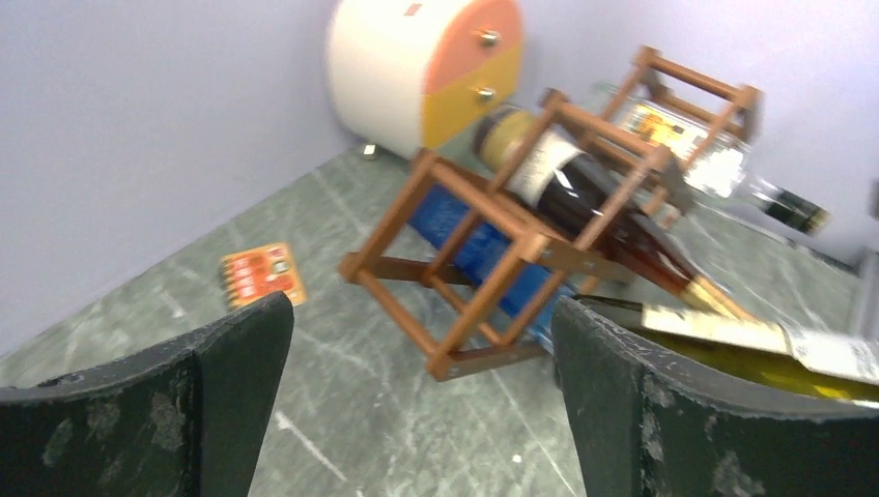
Suppose you stand behind the camera facing the same way. Which shoulder, left or right, is the orange notebook closer to?
Options: left | right
left
Which direction should a lid resting on the bottle at <563, 183> be shifted in the image to cover the orange notebook instead, right or left?
Options: right | left
left
